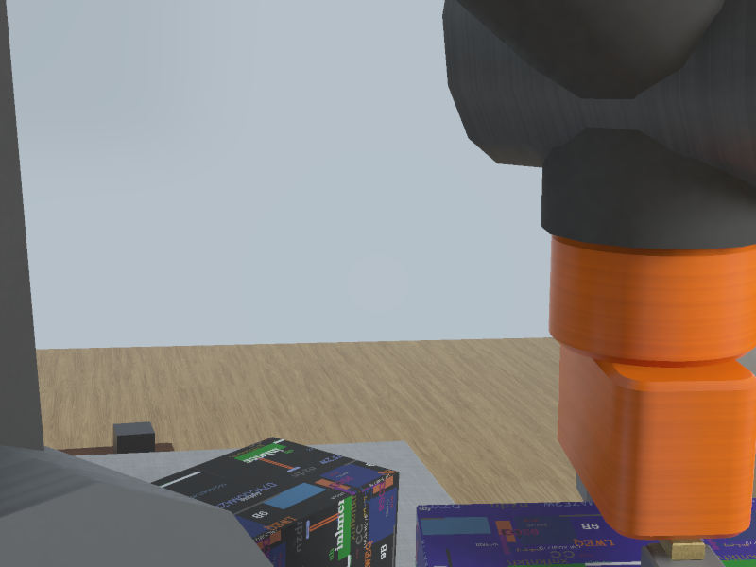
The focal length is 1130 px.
Point x=313, y=458 or point x=201, y=455: which one is farther away from the camera? Tell me briefly.
Point x=201, y=455 is farther.
Point x=698, y=551 or point x=319, y=472: which one is farther away from the camera? Tell me briefly.
Point x=319, y=472 is farther.
Point x=566, y=467 or point x=340, y=546: which one is farther away from the camera? Tell me briefly.
Point x=566, y=467 is farther.
how far is point x=566, y=467 from point x=340, y=546 in real life
Tell me briefly.
3095 millimetres or so.
If I'm looking through this camera, how far away is point x=722, y=307? Tell me briefly.
Around 366 millimetres.
